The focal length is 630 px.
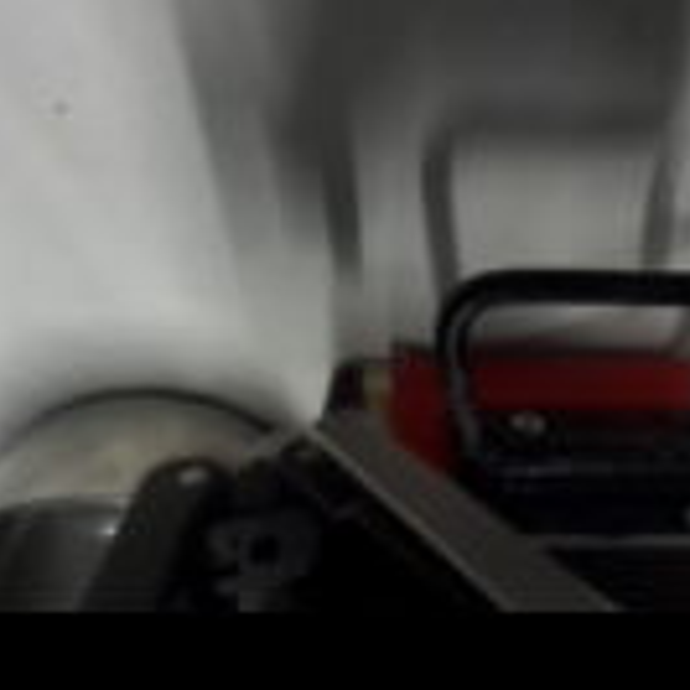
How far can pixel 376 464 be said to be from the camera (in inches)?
3.89

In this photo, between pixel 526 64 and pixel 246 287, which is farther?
pixel 246 287

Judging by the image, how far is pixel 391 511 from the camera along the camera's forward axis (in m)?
0.09

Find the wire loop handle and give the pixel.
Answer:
(640,329)

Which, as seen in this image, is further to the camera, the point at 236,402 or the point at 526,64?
the point at 236,402

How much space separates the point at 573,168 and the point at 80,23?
0.423 ft

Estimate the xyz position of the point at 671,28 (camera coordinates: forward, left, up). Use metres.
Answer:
(0.140, -0.079, 0.077)

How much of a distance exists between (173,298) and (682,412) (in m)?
0.16

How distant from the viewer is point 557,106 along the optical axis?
0.15 metres

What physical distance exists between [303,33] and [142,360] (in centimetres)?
12.5

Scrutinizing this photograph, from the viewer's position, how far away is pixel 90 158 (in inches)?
6.68

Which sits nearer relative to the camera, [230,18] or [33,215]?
[230,18]

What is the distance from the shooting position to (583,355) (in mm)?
216

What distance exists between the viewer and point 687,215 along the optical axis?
0.18 m

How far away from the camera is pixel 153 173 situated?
0.17 m

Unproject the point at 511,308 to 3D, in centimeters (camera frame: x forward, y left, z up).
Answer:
(20.3, -5.5, 1.2)

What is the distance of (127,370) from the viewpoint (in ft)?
0.74

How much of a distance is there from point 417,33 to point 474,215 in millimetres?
55
